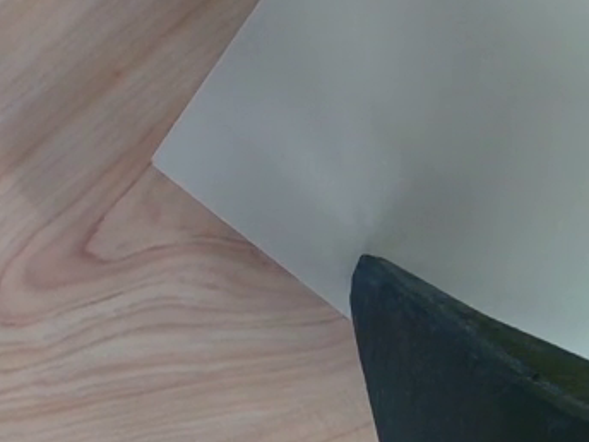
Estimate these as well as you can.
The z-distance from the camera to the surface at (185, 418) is 187 mm.
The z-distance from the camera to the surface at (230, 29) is 142 mm.
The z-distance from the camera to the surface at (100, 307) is 179 mm.
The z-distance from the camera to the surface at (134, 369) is 184 mm.
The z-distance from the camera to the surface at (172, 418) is 188 mm.
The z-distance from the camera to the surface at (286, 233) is 158 mm.
